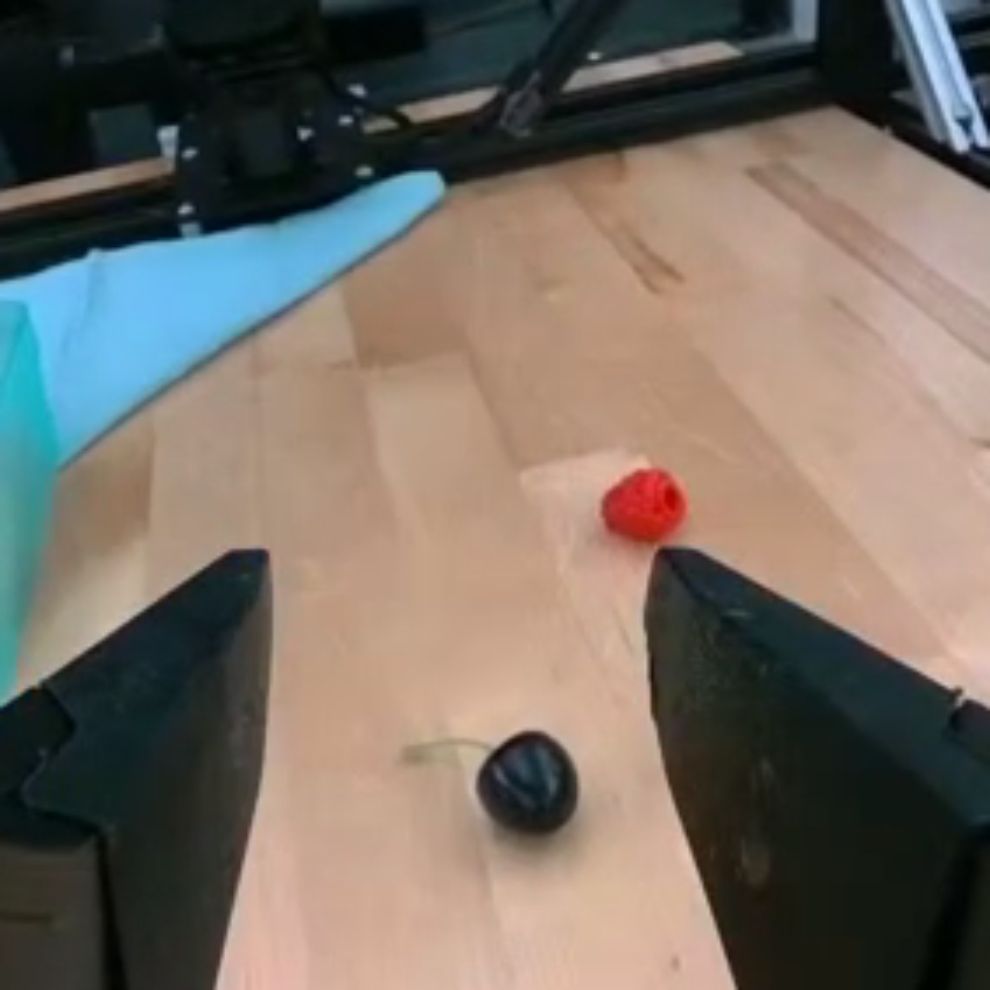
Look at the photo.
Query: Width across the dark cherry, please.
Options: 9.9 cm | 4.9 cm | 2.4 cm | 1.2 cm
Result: 2.4 cm
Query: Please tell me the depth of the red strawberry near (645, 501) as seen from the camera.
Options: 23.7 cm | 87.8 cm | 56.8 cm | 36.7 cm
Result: 36.7 cm
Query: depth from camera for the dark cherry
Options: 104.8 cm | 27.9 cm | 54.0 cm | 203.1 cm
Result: 27.9 cm
